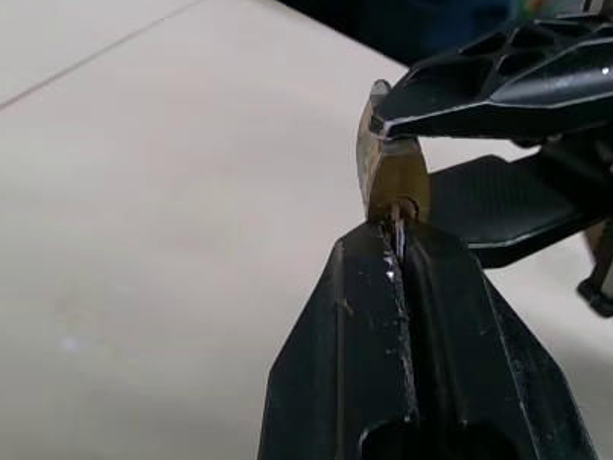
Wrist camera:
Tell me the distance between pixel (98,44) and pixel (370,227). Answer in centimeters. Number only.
33.6
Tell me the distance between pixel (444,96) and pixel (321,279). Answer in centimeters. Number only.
3.7
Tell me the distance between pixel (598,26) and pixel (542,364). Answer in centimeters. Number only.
8.1
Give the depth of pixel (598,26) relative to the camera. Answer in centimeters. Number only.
11.5
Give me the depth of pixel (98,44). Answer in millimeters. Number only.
373
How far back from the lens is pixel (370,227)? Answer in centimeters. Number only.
8.9
